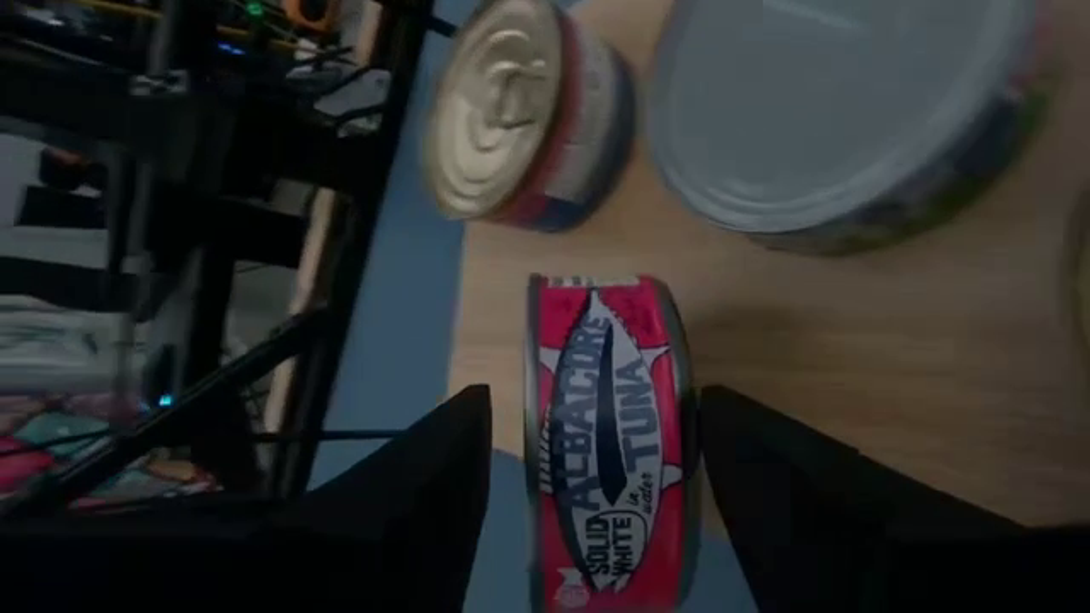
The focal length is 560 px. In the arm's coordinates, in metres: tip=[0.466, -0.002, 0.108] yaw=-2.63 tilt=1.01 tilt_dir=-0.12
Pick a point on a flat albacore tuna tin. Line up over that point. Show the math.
Flat albacore tuna tin: at (608, 446)
Spot straight below the gripper: (602, 402)
Error right in the picture ≈ 0.009 m
Error up in the picture ≈ -0.007 m
Picture right, in the arm's axes = (cos(yaw), sin(yaw)) = (cos(-2.63), sin(-2.63)) = (-0.872, -0.490)
Picture up, in the arm's axes = (-sin(yaw), cos(yaw)) = (0.490, -0.872)
Move = error right * picture right + error up * picture up = 0.009 * (-0.872, -0.490) + (-0.007) * (0.490, -0.872) = (-0.011, 0.002) m
New position = tip + move = (0.466, -0.002) + (-0.011, 0.002) = (0.455, 0.000) m
Length of the move = sqrt((-0.011)^2 + 0.002^2) = 0.011 m
Lined up before moving (within 0.02 m)? 0.011 < 0.02, so yes
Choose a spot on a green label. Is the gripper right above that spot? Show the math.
Green label: at (847, 116)
Spot straight below the gripper: (602, 402)
Error right in the picture ≈ 0.035 m
Error up in the picture ≈ 0.060 m
Picture right, in the arm's axes = (cos(yaw), sin(yaw)) = (cos(-2.63), sin(-2.63)) = (-0.872, -0.490)
Picture up, in the arm's axes = (-sin(yaw), cos(yaw)) = (0.490, -0.872)
Move = error right * picture right + error up * picture up = 0.035 * (-0.872, -0.490) + 0.060 * (0.490, -0.872) = (-0.001, -0.069) m
New position = tip + move = (0.466, -0.002) + (-0.001, -0.069) = (0.465, -0.071) m
Length of the move = sqrt((-0.001)^2 + (-0.069)^2) = 0.069 m
Lined up (within 0.02 m)? 0.069 >= 0.02, so no
